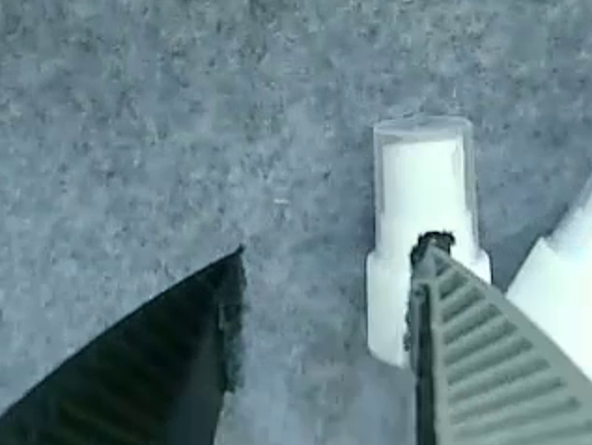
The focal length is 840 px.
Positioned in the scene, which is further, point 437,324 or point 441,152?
point 441,152

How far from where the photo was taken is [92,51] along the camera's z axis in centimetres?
16.0

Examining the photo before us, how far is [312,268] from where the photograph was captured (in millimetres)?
168

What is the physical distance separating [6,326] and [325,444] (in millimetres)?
71

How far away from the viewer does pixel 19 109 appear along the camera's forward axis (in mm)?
164

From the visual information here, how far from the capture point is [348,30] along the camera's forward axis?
0.154 metres

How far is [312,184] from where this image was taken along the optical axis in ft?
0.536

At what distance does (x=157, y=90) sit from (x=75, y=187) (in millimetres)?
27

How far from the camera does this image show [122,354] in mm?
110

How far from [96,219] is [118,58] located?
3.3 centimetres

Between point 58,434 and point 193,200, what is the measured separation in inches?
3.01

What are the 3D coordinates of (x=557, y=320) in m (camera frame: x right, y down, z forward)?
(0.045, 0.017, 0.148)

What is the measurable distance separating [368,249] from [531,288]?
32mm

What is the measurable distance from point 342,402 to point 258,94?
0.215 feet

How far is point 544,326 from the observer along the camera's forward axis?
5.86 inches

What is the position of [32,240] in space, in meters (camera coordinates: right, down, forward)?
(-0.054, 0.004, 0.172)

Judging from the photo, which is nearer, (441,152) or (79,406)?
(79,406)

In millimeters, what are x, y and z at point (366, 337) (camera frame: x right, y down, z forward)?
(14, 23, 171)

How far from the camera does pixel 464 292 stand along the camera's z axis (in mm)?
120

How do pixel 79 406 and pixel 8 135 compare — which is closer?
pixel 79 406

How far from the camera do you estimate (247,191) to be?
0.165m

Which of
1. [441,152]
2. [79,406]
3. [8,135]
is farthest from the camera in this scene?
[8,135]

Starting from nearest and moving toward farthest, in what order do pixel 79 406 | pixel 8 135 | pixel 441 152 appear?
1. pixel 79 406
2. pixel 441 152
3. pixel 8 135
